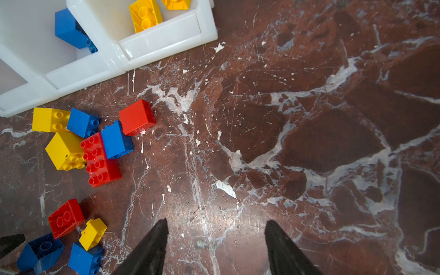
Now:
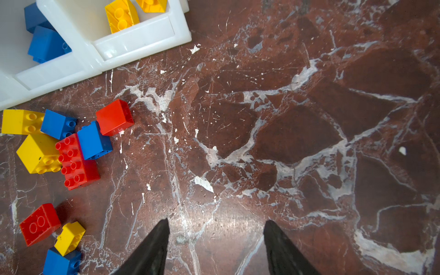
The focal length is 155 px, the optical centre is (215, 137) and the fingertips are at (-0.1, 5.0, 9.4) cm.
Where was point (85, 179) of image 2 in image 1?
[108, 178]
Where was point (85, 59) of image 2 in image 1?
[109, 58]
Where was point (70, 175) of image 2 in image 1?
[94, 173]
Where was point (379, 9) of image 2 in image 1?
out of view
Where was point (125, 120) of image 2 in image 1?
[147, 120]
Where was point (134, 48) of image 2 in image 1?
[158, 47]
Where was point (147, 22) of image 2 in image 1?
[173, 20]
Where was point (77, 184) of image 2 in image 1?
[100, 182]
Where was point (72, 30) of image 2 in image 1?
[99, 30]
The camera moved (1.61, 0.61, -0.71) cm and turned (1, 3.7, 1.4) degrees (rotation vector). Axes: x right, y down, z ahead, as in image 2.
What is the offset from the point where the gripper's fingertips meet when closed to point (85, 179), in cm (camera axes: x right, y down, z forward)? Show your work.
Same point in image 1: (108, 178)
Lens distortion: small
With the camera's turn undone = (108, 178) rotated by (-1, -3.7, -1.4) degrees = (93, 186)
Disparity in x = 93 - 85 = 8 px, too small to triangulate
Estimated depth: about 19.9 cm
Right of the camera: about -16.6 cm
Down from the camera: about 5.0 cm
From the fingertips = (right, down, depth) - fingertips = (-16.6, 5.0, 19.9) - (-0.1, 5.0, 9.4) = (-16.5, 0.0, 10.5) cm
Would the fingertips close on that exact spot? no
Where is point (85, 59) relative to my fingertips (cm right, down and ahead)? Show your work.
Same point in image 1: (109, 58)
Lens distortion: small
With the camera's turn undone = (109, 58) rotated by (-1, -3.7, -1.4) degrees = (93, 60)
Disparity in x = 93 - 85 = 8 px, too small to triangulate
Estimated depth: about 17.9 cm
Right of the camera: about -15.0 cm
Down from the camera: about -8.6 cm
From the fingertips = (right, down, depth) - fingertips = (-15.0, -8.6, 17.9) - (-0.1, 5.0, 9.4) = (-14.9, -13.6, 8.5) cm
Would the fingertips close on that exact spot? no
